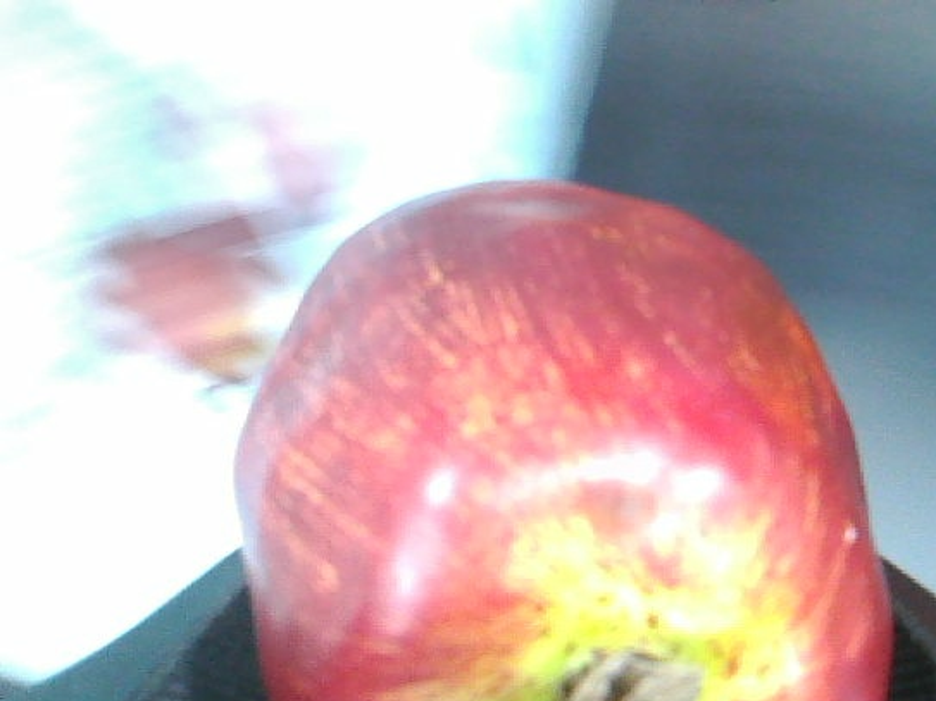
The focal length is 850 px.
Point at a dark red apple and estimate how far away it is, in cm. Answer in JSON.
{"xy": [564, 569], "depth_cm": 7.9}
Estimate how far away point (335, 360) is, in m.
0.09
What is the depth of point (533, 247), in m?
0.09
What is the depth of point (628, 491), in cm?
7.9
